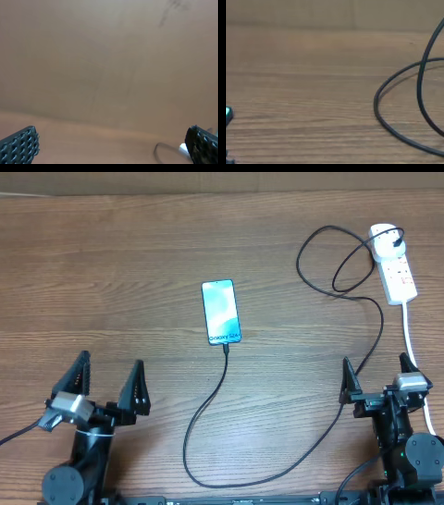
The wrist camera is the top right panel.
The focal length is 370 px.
[request] distance from camera to the spot at pixel x=274, y=155? A rough figure will do.
[reply] approximately 40 centimeters
[request] quick check: the spot at pixel x=337, y=2 or the spot at pixel x=322, y=70 closer to cam?
[reply] the spot at pixel x=322, y=70
[request] Measure how far the spot at pixel x=338, y=152 and the spot at pixel x=337, y=2 are from each other. A rough figure will do.
[reply] approximately 33 centimeters
[request] i need the depth for the spot at pixel x=302, y=113
A rough figure will do.
[reply] approximately 45 centimeters
[request] Say the depth of the spot at pixel x=338, y=152. A rough figure will do.
[reply] approximately 38 centimeters
[request] In this picture, how far from the camera is the spot at pixel x=254, y=70? A rough figure will do.
[reply] approximately 56 centimeters
[request] how far away is the spot at pixel x=413, y=64 from the camera in this shot
A rough figure will do.
[reply] approximately 50 centimeters
[request] what's the real distance the spot at pixel x=302, y=113 to the spot at pixel x=274, y=155
A rough figure will do.
[reply] approximately 7 centimeters
